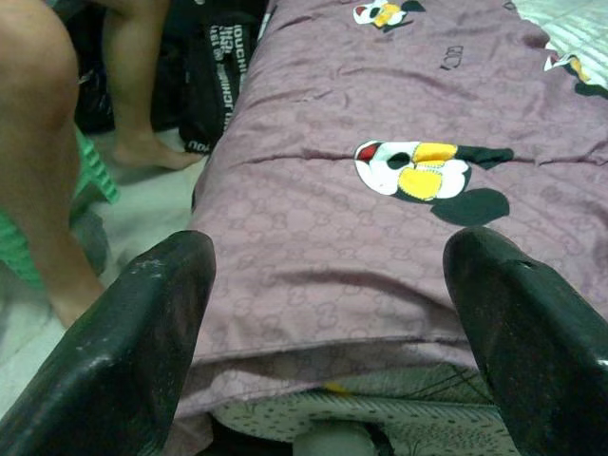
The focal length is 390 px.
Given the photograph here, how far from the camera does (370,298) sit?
236 mm

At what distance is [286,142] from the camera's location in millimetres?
383

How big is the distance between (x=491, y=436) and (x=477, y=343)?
296 mm

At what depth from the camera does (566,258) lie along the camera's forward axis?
0.253 metres

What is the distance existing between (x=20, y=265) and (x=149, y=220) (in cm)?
30.4

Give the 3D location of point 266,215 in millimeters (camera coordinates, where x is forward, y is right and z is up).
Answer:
(303, -32, 10)

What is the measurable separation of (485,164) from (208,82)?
0.903 metres

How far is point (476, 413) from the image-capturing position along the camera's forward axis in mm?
285

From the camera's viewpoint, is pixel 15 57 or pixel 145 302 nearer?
pixel 145 302

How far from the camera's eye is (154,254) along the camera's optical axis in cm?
7.9

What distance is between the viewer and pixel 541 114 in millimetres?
406

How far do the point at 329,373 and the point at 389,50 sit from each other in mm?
486

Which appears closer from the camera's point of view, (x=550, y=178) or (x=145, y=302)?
(x=145, y=302)

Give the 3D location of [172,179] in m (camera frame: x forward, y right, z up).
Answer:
(1.051, -0.368, 0.135)

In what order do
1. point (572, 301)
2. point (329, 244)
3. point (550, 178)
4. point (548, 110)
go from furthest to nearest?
point (548, 110) → point (550, 178) → point (329, 244) → point (572, 301)

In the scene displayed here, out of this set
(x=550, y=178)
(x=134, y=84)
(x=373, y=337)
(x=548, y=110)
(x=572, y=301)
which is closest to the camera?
(x=572, y=301)

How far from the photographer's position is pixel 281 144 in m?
0.381

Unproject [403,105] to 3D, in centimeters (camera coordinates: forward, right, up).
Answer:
(43.6, 11.0, 13.9)

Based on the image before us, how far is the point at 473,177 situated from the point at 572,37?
525 millimetres

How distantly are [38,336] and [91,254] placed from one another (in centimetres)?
19.2

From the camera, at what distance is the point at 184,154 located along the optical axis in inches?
42.02

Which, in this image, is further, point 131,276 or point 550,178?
point 550,178

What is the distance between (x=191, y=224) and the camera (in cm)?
33.3
